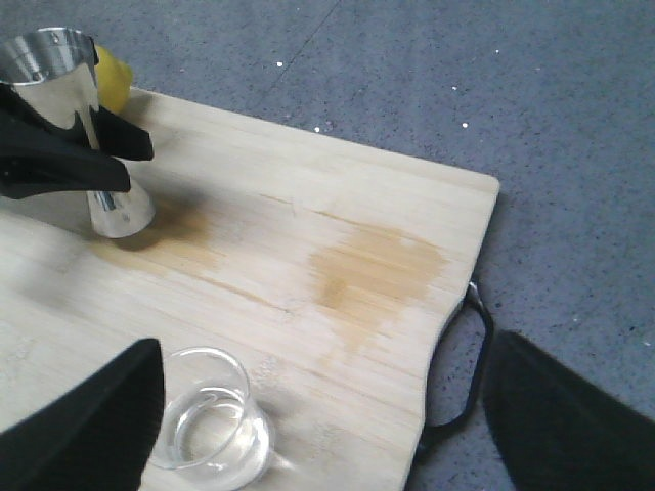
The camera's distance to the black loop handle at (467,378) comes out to 277 mm.
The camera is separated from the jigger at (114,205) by 303 mm.
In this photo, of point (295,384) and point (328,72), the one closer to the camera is point (295,384).
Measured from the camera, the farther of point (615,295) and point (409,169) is point (409,169).
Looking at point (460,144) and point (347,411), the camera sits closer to point (347,411).
